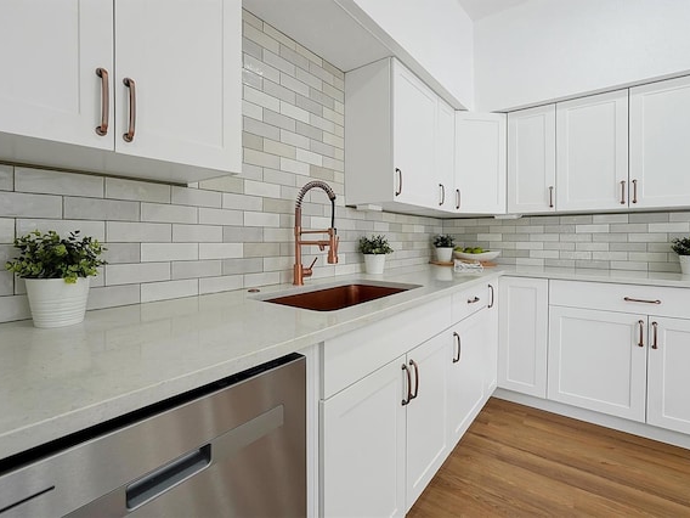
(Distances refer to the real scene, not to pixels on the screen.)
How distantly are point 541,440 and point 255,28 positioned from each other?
2.66 metres

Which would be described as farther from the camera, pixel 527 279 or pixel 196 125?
pixel 527 279

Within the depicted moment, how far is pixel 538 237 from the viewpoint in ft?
9.61

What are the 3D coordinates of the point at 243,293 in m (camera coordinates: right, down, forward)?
(-0.42, 0.14, 1.44)

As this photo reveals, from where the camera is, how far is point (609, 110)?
7.88ft

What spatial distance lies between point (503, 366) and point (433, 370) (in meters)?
1.31

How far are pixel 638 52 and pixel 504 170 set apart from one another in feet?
3.26

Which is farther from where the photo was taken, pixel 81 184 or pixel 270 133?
pixel 270 133

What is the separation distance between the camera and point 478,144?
2.74 m

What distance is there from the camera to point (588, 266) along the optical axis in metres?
2.74

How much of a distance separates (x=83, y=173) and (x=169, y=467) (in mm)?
924

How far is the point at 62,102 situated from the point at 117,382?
618 millimetres

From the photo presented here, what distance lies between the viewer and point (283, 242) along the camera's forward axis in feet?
5.70

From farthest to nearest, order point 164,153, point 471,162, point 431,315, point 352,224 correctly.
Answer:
1. point 471,162
2. point 352,224
3. point 431,315
4. point 164,153

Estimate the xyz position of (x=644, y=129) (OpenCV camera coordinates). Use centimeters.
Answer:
(190, -82, 230)

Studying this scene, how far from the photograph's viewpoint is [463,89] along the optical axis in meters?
2.61

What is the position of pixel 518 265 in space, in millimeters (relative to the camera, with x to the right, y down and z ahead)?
(1443, 56, 2999)

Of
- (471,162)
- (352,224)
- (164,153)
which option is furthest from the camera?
(471,162)

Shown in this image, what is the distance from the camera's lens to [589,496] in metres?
1.66

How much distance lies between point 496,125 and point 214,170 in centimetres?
242

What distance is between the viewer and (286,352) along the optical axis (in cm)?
77

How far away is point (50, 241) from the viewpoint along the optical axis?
87 cm

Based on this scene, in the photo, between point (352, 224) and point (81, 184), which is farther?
point (352, 224)
